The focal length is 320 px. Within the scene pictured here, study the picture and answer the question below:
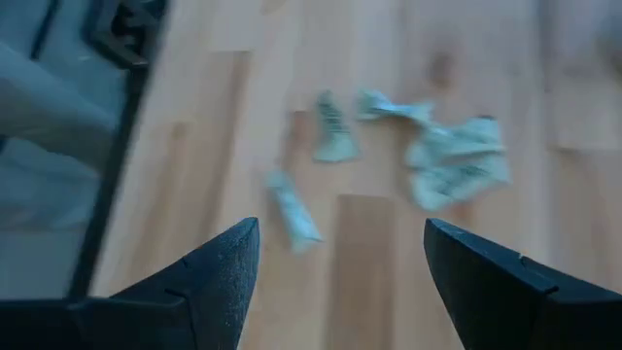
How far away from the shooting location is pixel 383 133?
0.231 metres

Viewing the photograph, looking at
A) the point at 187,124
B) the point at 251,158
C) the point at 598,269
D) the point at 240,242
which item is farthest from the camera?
the point at 187,124

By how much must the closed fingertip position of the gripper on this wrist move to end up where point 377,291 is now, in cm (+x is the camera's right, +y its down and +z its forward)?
(2.8, 5.6, 9.5)

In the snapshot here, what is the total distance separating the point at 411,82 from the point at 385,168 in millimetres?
71

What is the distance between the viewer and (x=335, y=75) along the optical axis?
0.253m

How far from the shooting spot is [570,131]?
207 millimetres

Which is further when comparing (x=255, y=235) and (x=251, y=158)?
(x=251, y=158)

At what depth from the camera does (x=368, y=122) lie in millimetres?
235

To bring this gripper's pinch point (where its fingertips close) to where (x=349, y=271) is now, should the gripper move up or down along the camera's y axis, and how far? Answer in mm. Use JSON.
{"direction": "down", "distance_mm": 45}

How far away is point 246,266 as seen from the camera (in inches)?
3.60

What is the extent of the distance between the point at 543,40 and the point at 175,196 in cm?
30.3

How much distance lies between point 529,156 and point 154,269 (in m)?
0.282

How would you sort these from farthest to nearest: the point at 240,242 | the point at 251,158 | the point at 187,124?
the point at 187,124 > the point at 251,158 > the point at 240,242

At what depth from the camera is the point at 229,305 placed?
3.13 inches

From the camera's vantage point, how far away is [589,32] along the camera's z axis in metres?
0.221

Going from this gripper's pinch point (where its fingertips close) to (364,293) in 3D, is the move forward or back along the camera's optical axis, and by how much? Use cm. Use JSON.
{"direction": "forward", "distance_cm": 9.7}

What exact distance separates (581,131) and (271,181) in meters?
0.214

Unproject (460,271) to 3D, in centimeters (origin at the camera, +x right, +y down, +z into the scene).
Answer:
(3.8, 2.6, 8.4)

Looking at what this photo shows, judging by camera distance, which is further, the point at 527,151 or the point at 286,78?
the point at 286,78

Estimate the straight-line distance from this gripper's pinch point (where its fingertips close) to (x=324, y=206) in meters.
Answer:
0.117

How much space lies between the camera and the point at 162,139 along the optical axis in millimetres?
270

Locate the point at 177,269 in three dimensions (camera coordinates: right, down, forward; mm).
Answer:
(-31, 21, 69)

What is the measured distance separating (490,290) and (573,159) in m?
0.183

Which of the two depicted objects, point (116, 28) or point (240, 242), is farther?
point (116, 28)

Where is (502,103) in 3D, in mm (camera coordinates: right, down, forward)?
(130, -51, 220)

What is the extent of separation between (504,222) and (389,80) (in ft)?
0.422

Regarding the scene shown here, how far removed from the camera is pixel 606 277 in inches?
7.16
